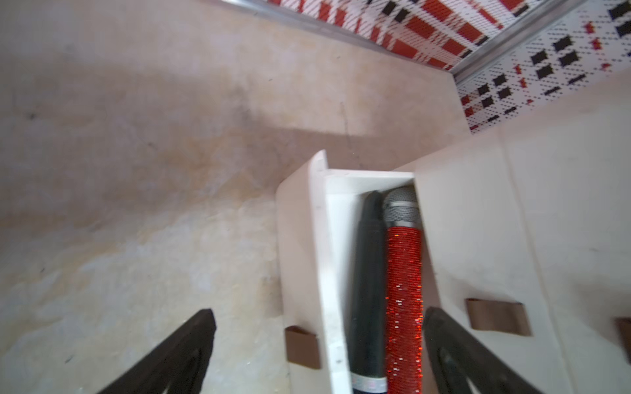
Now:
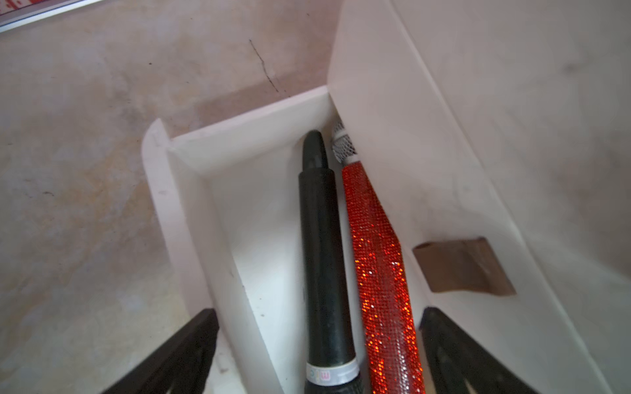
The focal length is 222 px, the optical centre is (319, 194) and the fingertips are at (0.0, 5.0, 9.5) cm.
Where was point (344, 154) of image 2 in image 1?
[399, 218]
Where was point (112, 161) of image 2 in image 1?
[219, 144]
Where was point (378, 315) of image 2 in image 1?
[399, 346]
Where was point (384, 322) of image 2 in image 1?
[403, 354]
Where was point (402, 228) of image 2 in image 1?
[448, 288]
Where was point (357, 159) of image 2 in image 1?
[408, 226]
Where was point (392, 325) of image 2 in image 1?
[409, 359]
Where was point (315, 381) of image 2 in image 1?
[361, 388]
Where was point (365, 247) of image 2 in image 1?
[398, 292]
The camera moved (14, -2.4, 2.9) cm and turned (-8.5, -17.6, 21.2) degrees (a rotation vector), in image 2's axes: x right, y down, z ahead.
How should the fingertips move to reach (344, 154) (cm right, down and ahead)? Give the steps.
Same point in image 1: (399, 218)
Lens distortion: small
With the camera's turn undone = (399, 218) rotated by (8.5, 17.6, -21.2) degrees = (486, 136)
Shift in x = 486 - 344 = 142 px
Pixels from centre = 486 - 319 = 167 px
Depth = (focal length * move right - pixels from centre * move ahead) / shift = (222 * 14 - 167 * 2.9) / 142 = (3108 - 484.3) / 142 = 2623.7 / 142 = 18.5 cm
Right of the camera ~ 2.2 cm
Down from the camera ~ -3.2 cm
From the fingertips = (right, down, depth) - fingertips = (2.2, -3.2, 18.5) - (0.0, 5.0, 9.5) = (2.2, -8.2, 9.0) cm
Between the fingers? no
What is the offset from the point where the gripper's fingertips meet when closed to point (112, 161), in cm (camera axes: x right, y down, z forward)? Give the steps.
Same point in image 1: (219, 144)
Lens distortion: small
With the camera's turn undone = (219, 144) rotated by (8.5, 17.6, -21.2) degrees = (274, 141)
Shift in x = 274 - 112 = 162 px
Pixels from centre = 274 - 319 = -45 px
Depth = (focal length * move right - pixels from centre * move ahead) / shift = (222 * 14 - (-45) * 2.9) / 162 = (3108 - (-130.5)) / 162 = 3238.5 / 162 = 20.0 cm
Right of the camera ~ -18.7 cm
Down from the camera ~ -2.8 cm
From the fingertips = (right, down, depth) - fingertips = (-18.7, -2.8, 20.0) - (0.0, 5.0, 9.5) = (-18.7, -7.8, 10.5) cm
Between the fingers? no
